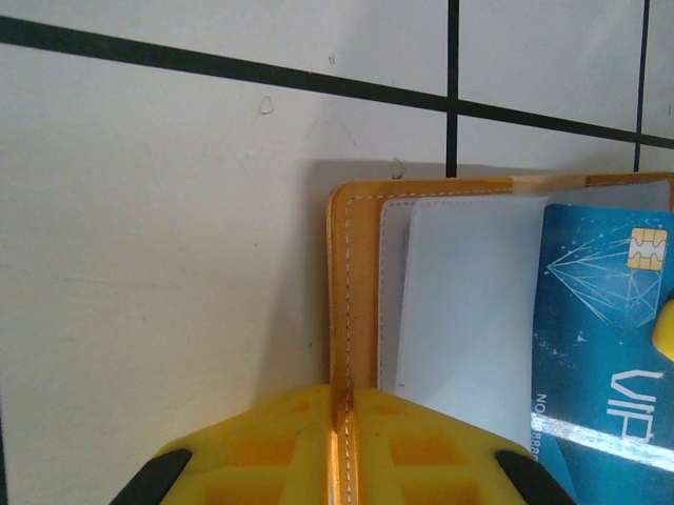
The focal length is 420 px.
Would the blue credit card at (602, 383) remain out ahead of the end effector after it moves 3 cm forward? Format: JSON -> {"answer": false}
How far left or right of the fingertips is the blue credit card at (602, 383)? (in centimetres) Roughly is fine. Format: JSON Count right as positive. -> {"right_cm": 7}
